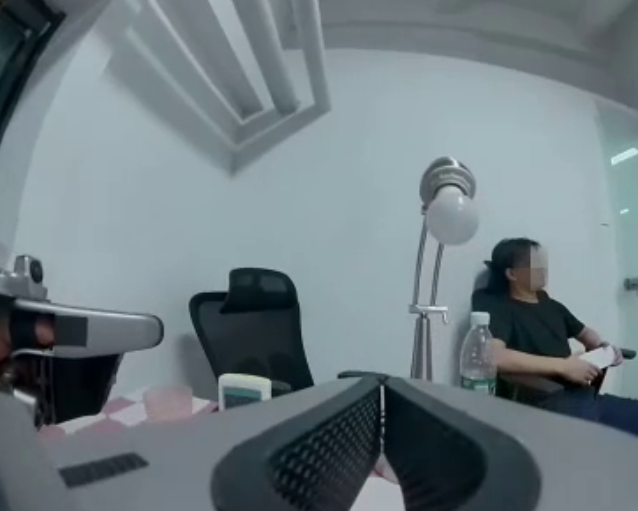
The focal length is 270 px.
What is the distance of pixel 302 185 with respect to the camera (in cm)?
140.7

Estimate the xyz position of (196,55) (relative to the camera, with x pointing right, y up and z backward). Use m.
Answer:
(-0.587, 0.868, -1.018)

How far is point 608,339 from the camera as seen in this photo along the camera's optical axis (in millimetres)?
1003

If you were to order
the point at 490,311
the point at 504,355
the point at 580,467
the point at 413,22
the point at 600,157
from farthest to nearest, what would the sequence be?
1. the point at 413,22
2. the point at 600,157
3. the point at 490,311
4. the point at 504,355
5. the point at 580,467

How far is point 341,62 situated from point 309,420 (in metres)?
1.903

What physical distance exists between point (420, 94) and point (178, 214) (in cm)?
144.4

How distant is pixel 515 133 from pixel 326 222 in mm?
1278

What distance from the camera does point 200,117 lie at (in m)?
1.154

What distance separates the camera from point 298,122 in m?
1.464

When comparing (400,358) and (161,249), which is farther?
(400,358)

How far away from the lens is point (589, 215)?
1108 millimetres

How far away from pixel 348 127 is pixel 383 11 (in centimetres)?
126.6

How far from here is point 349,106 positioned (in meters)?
1.426

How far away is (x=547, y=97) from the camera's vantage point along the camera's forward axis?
1234 millimetres

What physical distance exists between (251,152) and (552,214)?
1794 millimetres

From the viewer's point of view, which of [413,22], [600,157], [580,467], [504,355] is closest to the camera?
[580,467]

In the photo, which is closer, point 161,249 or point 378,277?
point 161,249

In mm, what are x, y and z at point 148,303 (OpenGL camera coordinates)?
(-634, -176, -948)

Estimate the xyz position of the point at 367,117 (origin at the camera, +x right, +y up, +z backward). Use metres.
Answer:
(0.250, 0.792, -1.399)

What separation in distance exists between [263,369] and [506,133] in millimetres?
1813

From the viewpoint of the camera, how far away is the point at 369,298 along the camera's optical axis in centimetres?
127.8

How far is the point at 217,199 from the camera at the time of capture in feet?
4.532

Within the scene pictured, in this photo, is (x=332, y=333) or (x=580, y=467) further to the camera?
(x=332, y=333)
